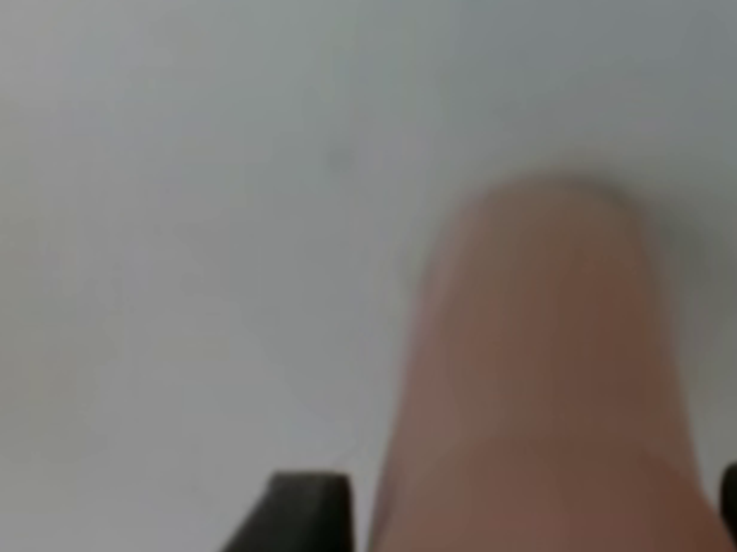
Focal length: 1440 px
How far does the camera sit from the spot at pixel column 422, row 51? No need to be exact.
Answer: 17 cm
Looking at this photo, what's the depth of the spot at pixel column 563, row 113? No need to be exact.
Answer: 18 cm
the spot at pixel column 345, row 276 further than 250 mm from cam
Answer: No
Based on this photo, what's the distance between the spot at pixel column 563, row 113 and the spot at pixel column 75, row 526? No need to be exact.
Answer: 8 cm
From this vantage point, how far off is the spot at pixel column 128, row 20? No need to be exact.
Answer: 17 cm
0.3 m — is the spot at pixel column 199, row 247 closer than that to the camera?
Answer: Yes
